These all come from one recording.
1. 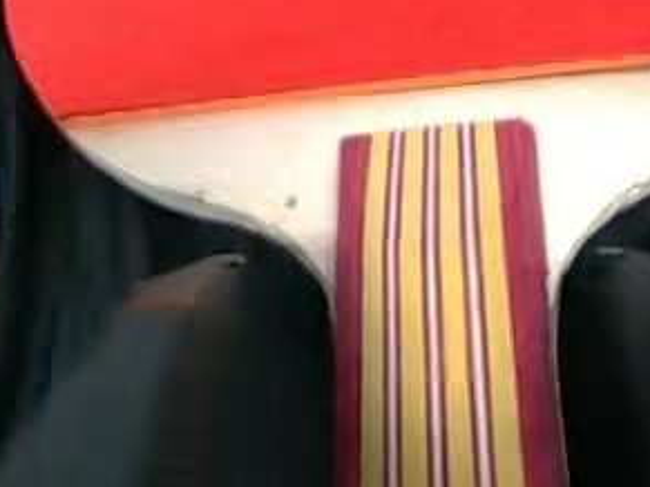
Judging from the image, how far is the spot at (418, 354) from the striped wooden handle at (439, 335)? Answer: About 3 mm, straight-line.
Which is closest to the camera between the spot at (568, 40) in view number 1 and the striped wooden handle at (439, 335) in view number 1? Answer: It's the striped wooden handle at (439, 335) in view number 1.
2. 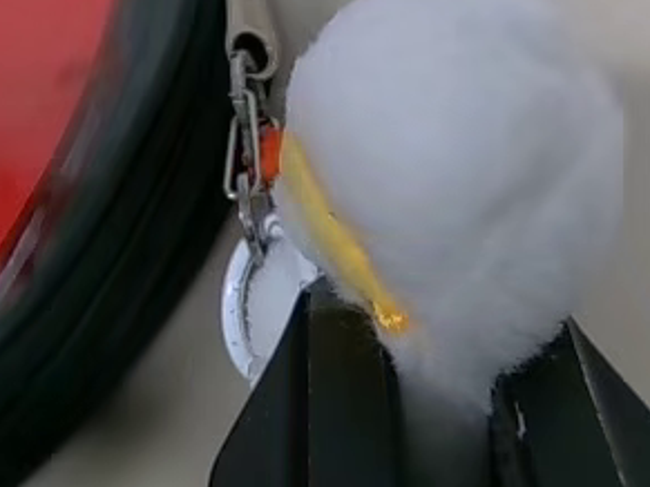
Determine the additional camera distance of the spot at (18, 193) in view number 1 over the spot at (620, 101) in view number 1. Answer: Around 21 mm deeper.
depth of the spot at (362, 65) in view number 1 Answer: Its depth is about 118 mm.
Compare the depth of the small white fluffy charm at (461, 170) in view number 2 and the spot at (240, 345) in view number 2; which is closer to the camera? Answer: The small white fluffy charm at (461, 170) in view number 2 is closer to the camera.
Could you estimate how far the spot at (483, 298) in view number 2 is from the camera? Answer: About 69 mm.
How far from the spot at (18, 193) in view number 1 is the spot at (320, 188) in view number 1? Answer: ~48 mm
